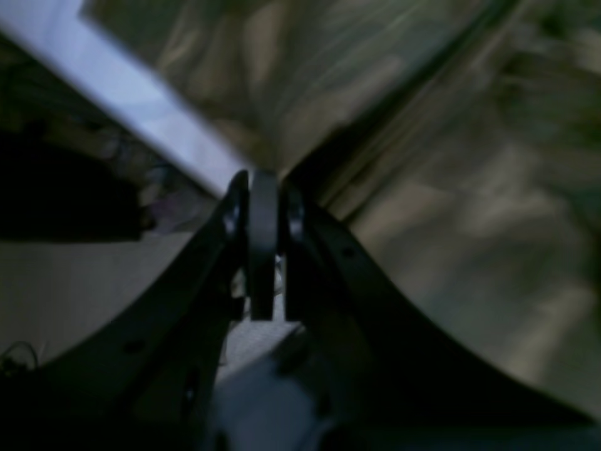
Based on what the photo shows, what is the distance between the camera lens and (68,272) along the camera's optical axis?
3.899 feet

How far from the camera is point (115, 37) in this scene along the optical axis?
0.610 ft

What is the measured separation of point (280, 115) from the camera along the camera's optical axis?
15.1 cm

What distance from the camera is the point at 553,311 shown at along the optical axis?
0.401ft

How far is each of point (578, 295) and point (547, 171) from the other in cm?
4.2

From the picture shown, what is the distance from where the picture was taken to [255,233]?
92 millimetres

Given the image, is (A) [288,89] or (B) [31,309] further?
(B) [31,309]

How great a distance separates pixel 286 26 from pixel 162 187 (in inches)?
35.52

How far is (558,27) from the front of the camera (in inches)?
4.82

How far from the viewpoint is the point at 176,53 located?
171 mm

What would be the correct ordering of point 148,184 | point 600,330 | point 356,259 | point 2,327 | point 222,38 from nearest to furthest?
point 356,259 < point 600,330 < point 222,38 < point 148,184 < point 2,327

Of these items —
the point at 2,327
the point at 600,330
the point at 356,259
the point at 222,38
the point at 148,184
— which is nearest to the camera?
the point at 356,259

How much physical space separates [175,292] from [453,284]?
105 mm

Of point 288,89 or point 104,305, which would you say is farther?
point 104,305

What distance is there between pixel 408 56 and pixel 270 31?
6.1 centimetres

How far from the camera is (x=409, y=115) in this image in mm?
139

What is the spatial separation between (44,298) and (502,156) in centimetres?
157.5

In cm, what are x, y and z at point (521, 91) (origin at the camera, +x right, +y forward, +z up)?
(7.6, 12.5, 4.6)

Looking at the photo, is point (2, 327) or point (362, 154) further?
point (2, 327)

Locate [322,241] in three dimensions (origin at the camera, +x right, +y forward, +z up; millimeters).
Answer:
(5, 85, -4)

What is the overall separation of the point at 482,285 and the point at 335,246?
75mm

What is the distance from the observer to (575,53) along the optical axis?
0.393 feet

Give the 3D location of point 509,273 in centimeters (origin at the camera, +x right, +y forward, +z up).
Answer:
(7.3, 12.7, -1.7)
